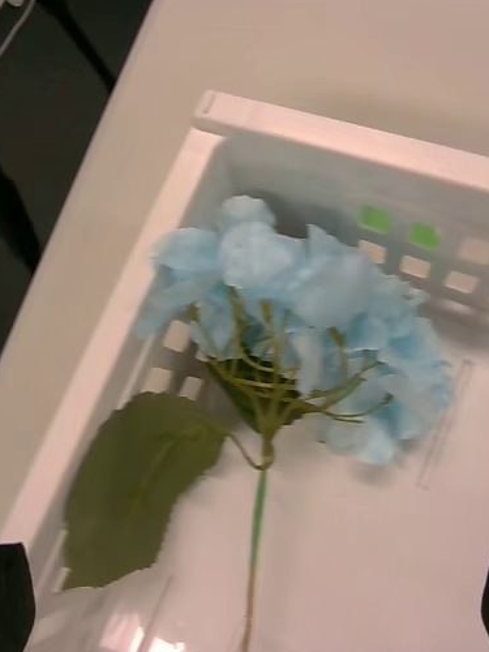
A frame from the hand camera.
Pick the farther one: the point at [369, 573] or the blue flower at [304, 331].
point at [369, 573]
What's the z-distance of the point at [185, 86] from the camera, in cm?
38.1
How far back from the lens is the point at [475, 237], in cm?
22.2
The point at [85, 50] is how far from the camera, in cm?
110.5
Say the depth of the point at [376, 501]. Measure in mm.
283
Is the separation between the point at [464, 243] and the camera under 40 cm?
yes
